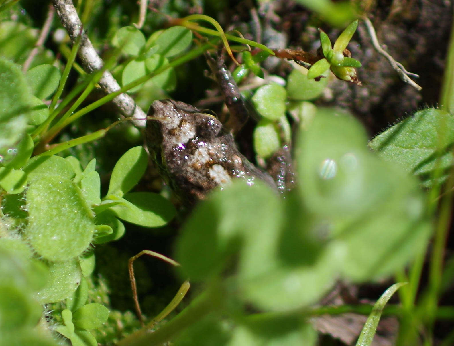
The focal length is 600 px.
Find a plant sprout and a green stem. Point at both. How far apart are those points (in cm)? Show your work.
Plant sprout: pixel (336, 56), depth ≈ 10.0 cm
Green stem: pixel (137, 82), depth ≈ 8.8 cm
Offset across the image ≈ 3.2 cm
Depth offset = 10.0 − 8.8 = 1.2 cm
Straight-line distance = √(offset across the image² + depth offset²) = √(3.2² + 1.2²) = 3.4 cm
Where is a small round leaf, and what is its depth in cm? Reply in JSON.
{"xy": [58, 219], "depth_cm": 8.3}
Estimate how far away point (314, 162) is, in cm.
5.6
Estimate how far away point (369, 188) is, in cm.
5.7
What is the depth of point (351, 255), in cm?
5.8
